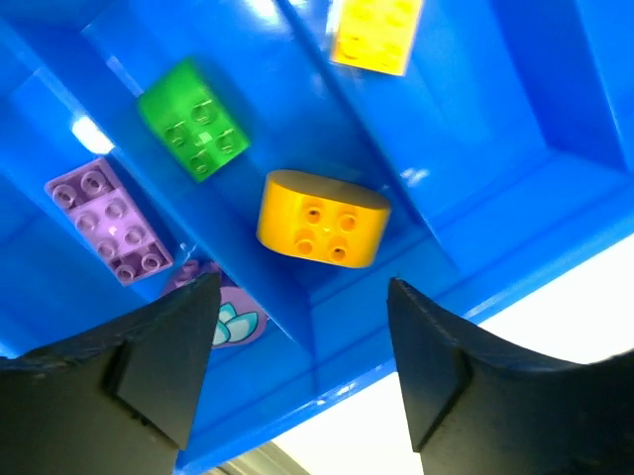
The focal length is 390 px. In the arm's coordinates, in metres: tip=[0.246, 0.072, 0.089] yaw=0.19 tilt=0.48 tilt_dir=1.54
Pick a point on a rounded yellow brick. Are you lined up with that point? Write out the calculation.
Rounded yellow brick: pixel (324, 221)
Spot straight below the gripper: (296, 247)
Gap right in the picture ≈ 0.014 m
Gap up in the picture ≈ 0.013 m
Picture right, in the arm's axes = (cos(yaw), sin(yaw)) = (cos(0.19), sin(0.19)) = (0.982, 0.189)
Picture up, in the arm's axes = (-sin(yaw), cos(yaw)) = (-0.189, 0.982)
Move = gap right × picture right + gap up × picture up = 0.014 × (0.982, 0.189) + 0.013 × (-0.189, 0.982) = (0.011, 0.015) m
Target = tip + move = (0.246, 0.072) + (0.011, 0.015) = (0.257, 0.087) m
Distance to move = √(0.011² + 0.015²) = 0.019 m
Lined up (within 0.02 m)? 0.019 < 0.02, so yes
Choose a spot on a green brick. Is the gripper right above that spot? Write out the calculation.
Green brick: pixel (195, 119)
Spot straight below the gripper: (296, 247)
Gap right in the picture ≈ -0.042 m
Gap up in the picture ≈ 0.056 m
Picture right, in the arm's axes = (cos(yaw), sin(yaw)) = (cos(0.19), sin(0.19)) = (0.982, 0.189)
Picture up, in the arm's axes = (-sin(yaw), cos(yaw)) = (-0.189, 0.982)
Move = gap right × picture right + gap up × picture up = -0.042 × (0.982, 0.189) + 0.056 × (-0.189, 0.982) = (-0.052, 0.047) m
Target = tip + move = (0.246, 0.072) + (-0.052, 0.047) = (0.194, 0.119) m
Distance to move = √((-0.052)² + 0.047²) = 0.070 m
Lined up (within 0.02 m)? 0.070 ≥ 0.02, so no
